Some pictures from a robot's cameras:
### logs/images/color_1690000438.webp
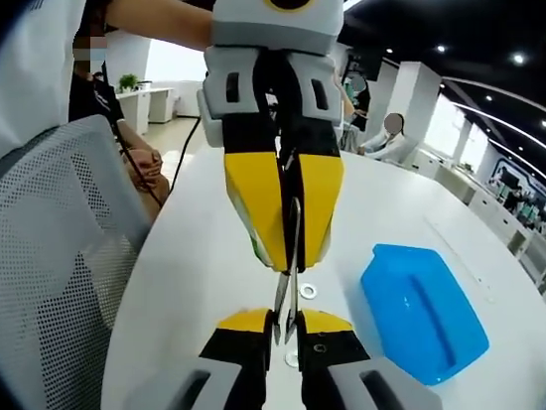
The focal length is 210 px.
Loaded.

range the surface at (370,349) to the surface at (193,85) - 478.3 centimeters
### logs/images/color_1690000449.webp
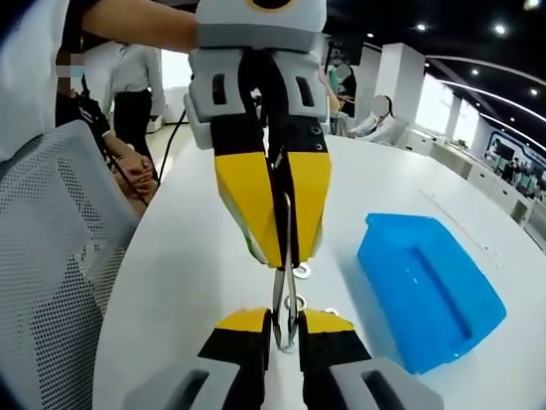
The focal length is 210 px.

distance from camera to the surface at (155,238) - 21.1 centimeters
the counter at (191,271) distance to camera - 18.1 centimeters
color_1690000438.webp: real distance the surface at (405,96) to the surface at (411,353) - 459.2 centimeters
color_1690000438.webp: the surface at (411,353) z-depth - 11.4 centimeters
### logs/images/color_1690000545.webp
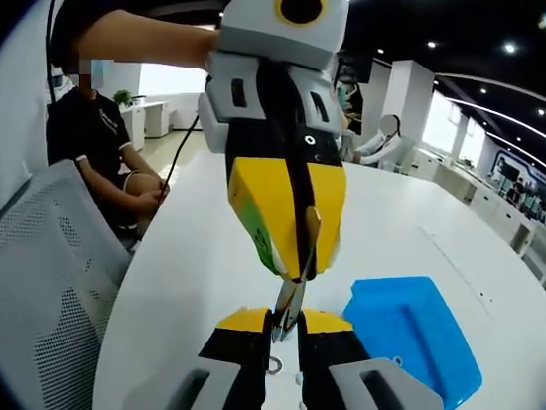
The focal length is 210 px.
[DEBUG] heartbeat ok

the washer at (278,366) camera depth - 14.9 centimeters
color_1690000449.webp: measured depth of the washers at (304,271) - 19.8 centimeters
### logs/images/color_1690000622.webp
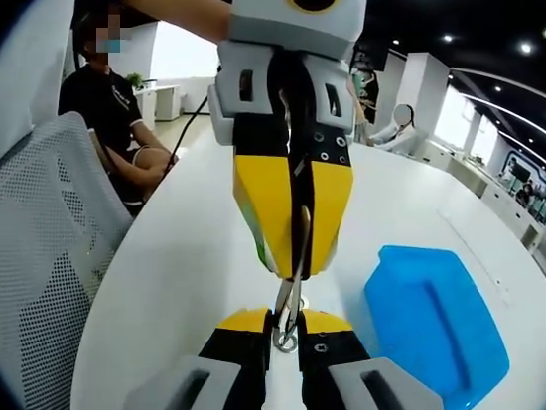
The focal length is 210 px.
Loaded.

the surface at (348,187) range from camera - 8.4 centimeters
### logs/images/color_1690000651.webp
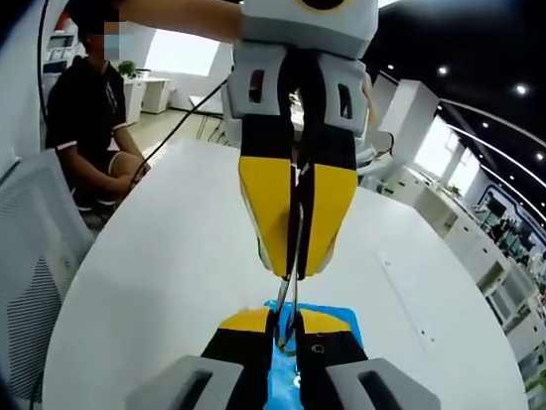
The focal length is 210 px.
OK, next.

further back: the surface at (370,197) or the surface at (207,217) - The surface at (370,197)
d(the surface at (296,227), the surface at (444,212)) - 327.3 centimeters
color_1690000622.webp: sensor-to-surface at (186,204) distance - 26.2 centimeters
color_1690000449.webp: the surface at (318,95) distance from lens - 10.3 centimeters
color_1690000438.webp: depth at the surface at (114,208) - 19.8 centimeters
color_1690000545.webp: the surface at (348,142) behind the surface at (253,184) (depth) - 224.0 centimeters
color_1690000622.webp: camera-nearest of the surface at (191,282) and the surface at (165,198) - The surface at (191,282)
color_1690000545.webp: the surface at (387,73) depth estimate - 357.3 centimeters
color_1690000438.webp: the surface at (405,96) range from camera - 317.7 centimeters
